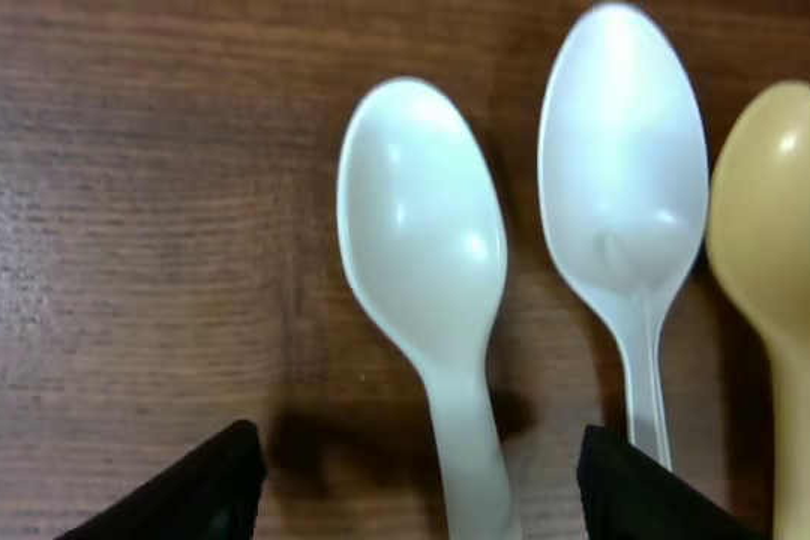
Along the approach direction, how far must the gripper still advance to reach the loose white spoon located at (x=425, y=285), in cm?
Approx. 1.2 cm.
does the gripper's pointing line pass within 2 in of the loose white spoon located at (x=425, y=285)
yes
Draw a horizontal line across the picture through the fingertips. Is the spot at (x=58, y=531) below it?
Yes.
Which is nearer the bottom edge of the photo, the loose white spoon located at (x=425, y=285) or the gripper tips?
The gripper tips.
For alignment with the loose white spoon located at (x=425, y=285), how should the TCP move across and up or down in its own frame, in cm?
Right 0.1 cm; up 2.9 cm.
